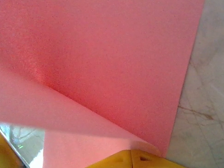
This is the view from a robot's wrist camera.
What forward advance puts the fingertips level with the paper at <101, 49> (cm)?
0.8 cm.

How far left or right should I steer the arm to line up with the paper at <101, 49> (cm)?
Left: 1.4 cm.

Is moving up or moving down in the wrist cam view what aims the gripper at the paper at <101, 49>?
Up.

